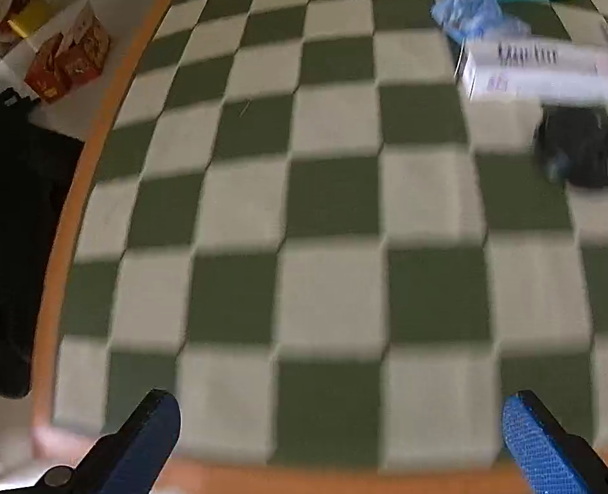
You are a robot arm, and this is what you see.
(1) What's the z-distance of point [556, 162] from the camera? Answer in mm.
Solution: Approximately 254 mm
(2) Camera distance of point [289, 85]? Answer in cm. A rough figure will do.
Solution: Approximately 35 cm
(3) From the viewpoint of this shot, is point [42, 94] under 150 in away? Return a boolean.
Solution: True
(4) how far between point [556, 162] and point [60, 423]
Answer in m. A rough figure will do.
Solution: Approximately 0.47 m
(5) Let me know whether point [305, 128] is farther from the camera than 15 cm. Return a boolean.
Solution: True
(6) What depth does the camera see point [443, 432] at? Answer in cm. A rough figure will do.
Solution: Approximately 22 cm
